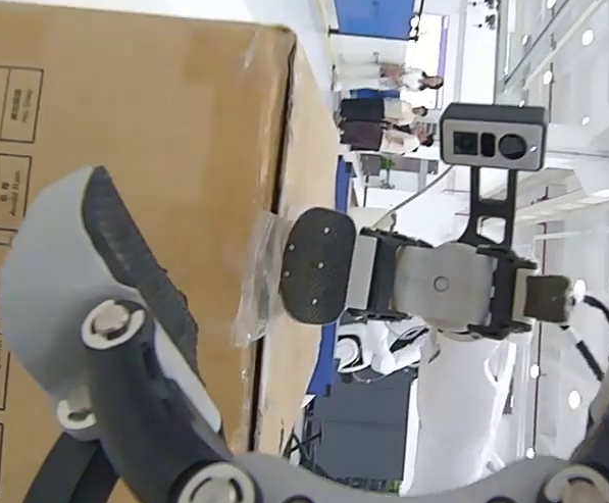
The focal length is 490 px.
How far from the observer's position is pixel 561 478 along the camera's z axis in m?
0.061

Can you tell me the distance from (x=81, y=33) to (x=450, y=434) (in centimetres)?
36.8

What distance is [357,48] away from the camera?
5.582 meters

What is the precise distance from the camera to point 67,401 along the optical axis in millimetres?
91

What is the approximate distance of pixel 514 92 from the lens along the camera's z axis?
683.9cm

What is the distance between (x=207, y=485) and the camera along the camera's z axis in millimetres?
70

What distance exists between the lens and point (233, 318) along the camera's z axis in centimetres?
22.5

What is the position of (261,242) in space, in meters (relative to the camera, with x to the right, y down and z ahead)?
(-0.018, -0.004, 0.224)

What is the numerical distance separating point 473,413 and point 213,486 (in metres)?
0.365

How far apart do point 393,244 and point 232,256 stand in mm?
99

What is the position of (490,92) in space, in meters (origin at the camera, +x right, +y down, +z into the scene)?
(2.772, -2.382, 6.829)

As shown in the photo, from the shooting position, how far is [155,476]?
74 millimetres

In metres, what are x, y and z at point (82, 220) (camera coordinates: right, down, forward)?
(-0.039, -0.006, 0.095)

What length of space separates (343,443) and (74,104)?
3.951 m

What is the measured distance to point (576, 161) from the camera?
19.113 ft

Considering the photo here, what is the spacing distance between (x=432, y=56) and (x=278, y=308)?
282.41 inches

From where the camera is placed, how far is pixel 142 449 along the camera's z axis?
7.6 centimetres
